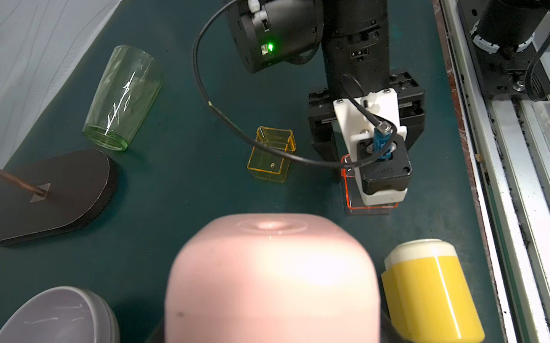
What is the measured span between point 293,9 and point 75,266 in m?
0.385

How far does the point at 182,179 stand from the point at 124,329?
173mm

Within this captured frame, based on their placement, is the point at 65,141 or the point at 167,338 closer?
the point at 167,338

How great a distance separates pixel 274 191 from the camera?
326 millimetres

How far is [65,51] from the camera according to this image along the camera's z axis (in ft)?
1.805

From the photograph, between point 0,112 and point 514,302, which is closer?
point 514,302

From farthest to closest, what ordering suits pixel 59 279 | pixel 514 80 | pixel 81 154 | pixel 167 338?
pixel 81 154, pixel 59 279, pixel 514 80, pixel 167 338

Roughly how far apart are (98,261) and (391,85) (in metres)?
0.388

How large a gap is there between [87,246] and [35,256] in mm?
80

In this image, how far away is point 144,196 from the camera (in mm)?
365

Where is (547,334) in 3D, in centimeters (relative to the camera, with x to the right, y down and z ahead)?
(23.0, 12.8, 21.8)

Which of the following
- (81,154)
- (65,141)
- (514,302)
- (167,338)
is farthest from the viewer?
(65,141)

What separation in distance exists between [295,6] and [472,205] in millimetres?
261

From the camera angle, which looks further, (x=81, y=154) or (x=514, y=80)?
(x=81, y=154)

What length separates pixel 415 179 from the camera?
295 mm

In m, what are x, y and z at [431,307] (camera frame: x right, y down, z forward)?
(0.105, 0.085, 0.174)

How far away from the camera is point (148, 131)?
422mm

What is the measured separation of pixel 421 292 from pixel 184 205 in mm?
279

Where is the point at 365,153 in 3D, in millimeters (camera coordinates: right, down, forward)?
(76, -15, 213)

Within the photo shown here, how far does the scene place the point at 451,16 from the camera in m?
0.396

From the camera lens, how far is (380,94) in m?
0.212

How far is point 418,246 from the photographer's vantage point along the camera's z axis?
189mm

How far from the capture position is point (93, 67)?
0.542 metres
